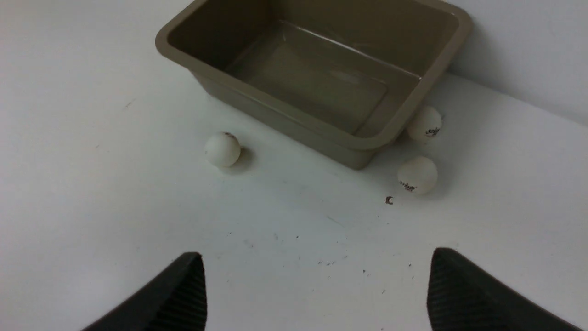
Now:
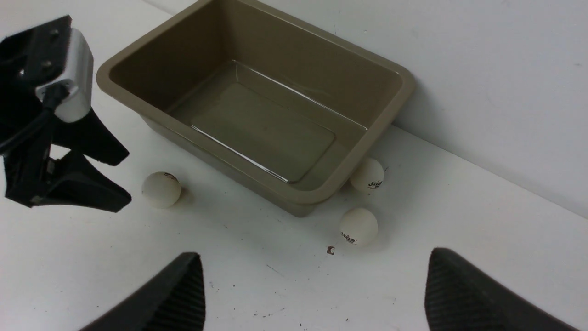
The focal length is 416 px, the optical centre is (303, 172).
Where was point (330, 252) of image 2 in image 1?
[388, 202]
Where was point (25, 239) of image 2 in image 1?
[104, 200]
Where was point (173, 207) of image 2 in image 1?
[235, 165]
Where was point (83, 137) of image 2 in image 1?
moved
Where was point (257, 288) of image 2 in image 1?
[320, 237]
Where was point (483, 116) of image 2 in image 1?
[548, 54]
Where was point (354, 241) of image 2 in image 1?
[414, 188]
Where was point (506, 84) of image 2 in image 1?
[572, 16]
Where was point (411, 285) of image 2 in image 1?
[475, 231]
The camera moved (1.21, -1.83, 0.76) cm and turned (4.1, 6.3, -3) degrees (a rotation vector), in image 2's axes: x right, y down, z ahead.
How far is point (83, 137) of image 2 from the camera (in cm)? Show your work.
In image 1: it moved, so can't triangulate
Depth by eye ~ 38.6 cm
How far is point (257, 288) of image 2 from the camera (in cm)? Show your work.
In image 1: (320, 237)
Lens distortion: small
Without the rotation = (320, 237) rotated by (-4.1, -6.3, 3) degrees = (270, 268)
Parallax in y = 268 - 288 = -20 px
Pixels from centre = 268 - 172 = 96 px
Depth = (focal length * move down - pixels from centre * move ahead) / parallax = (416 * (-1.83) - 96 * 0.76) / (-20) = (-761.28 - 72.96) / (-20) = -834.24 / (-20) = 41.7 cm
